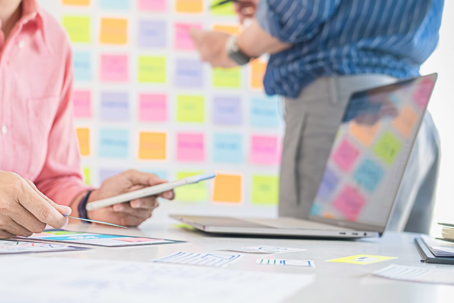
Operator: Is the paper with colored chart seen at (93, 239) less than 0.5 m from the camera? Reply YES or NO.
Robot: NO
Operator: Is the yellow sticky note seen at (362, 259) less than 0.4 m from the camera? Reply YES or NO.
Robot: NO
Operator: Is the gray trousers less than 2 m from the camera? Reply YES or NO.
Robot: YES
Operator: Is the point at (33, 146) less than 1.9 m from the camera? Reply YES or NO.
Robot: YES
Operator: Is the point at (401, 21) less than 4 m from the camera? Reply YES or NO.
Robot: YES
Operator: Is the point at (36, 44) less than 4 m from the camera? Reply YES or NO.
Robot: YES
